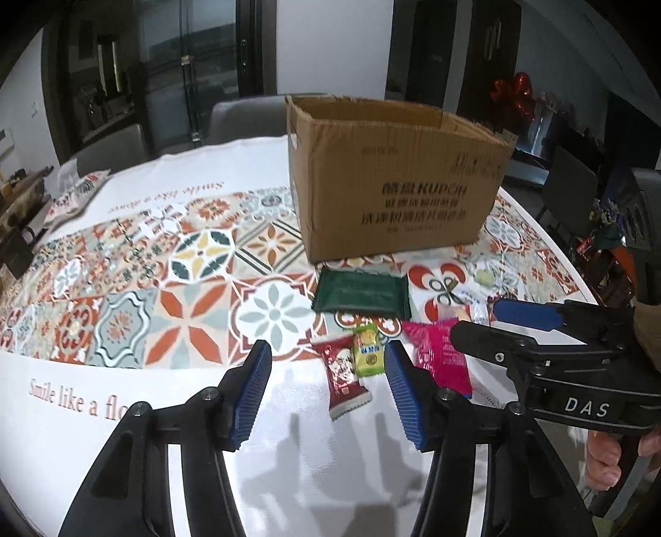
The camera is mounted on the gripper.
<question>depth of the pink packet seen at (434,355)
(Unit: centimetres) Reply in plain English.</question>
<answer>The range from the camera to the pink packet seen at (434,355) is 17.7 centimetres.</answer>
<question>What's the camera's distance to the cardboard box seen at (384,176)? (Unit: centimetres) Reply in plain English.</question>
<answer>The z-distance from the camera to the cardboard box seen at (384,176) is 20.3 centimetres.</answer>
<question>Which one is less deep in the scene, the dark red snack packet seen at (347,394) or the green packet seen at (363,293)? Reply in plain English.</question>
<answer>Looking at the dark red snack packet seen at (347,394) and the green packet seen at (363,293), what sits nearer the lens is the dark red snack packet.</answer>
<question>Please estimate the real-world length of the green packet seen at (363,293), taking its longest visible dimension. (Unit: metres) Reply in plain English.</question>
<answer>From one end to the other, the green packet seen at (363,293) is roughly 0.089 metres.</answer>
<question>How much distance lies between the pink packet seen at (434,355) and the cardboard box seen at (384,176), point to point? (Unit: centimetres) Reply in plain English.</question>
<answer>The estimated distance from the cardboard box seen at (384,176) to the pink packet seen at (434,355) is 15.4 centimetres.</answer>
